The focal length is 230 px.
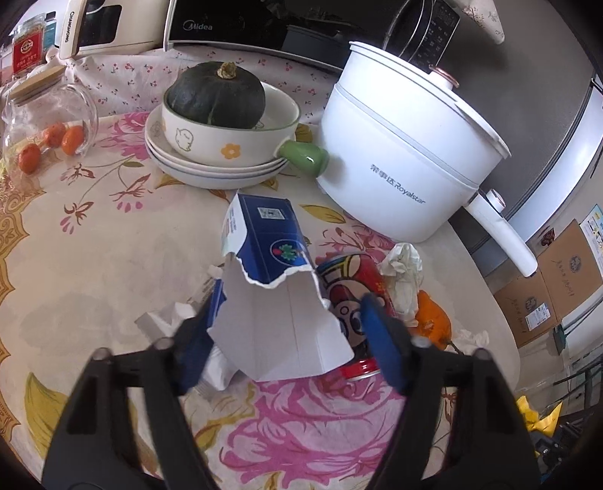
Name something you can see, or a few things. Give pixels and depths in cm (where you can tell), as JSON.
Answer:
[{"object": "torn carton", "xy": [278, 302]}, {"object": "flowered desk", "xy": [93, 264], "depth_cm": 13.0}, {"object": "crumpled white wrapper", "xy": [210, 362]}, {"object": "orange peel", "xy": [434, 324], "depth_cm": 16.9}, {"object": "red can", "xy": [354, 297], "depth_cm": 14.4}, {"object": "bowls", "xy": [210, 157], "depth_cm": 17.9}]

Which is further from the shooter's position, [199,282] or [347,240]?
[347,240]

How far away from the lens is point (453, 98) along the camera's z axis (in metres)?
0.124

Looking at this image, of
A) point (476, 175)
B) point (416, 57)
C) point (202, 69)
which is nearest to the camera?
point (202, 69)

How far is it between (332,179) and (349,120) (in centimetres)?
6.7

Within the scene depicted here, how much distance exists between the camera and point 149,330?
111 millimetres

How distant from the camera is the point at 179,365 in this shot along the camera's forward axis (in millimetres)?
62

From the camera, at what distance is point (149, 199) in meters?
0.184

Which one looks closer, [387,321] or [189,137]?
[387,321]

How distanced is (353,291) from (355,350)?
38 mm

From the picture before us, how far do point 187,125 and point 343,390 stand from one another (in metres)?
0.243

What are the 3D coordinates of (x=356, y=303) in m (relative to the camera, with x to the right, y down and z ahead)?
(0.035, 0.037, 0.141)

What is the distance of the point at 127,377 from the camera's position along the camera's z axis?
0.054 meters

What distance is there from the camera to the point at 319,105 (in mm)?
369

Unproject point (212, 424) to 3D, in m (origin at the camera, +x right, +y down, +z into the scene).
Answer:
(-0.054, 0.115, 0.106)

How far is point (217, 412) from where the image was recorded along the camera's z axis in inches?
4.44

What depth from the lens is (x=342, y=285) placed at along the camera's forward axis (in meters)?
0.150
